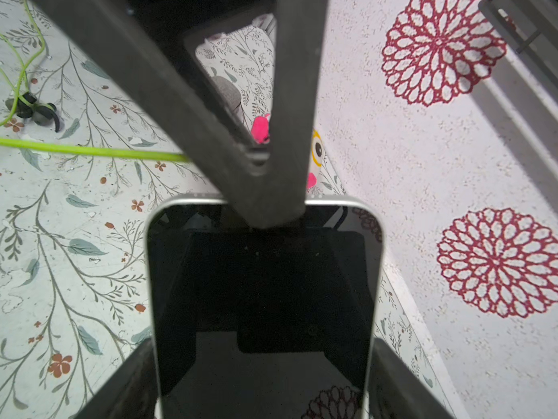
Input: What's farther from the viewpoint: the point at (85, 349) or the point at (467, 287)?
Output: the point at (467, 287)
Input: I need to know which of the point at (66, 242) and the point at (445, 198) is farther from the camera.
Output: the point at (445, 198)
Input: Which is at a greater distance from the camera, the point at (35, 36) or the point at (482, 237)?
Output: the point at (482, 237)
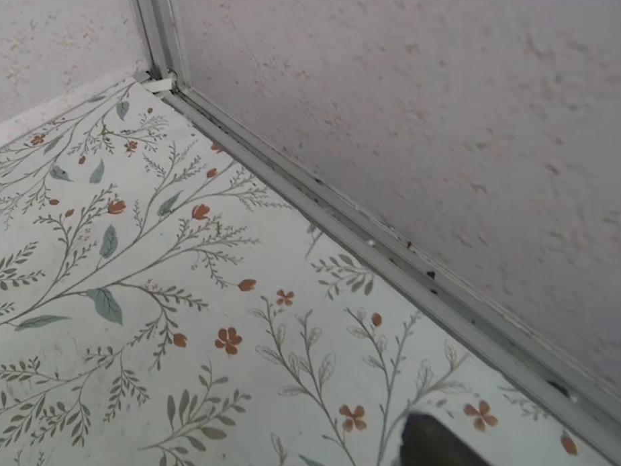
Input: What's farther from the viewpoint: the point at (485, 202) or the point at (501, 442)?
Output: the point at (485, 202)
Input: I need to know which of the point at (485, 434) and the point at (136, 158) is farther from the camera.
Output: the point at (136, 158)
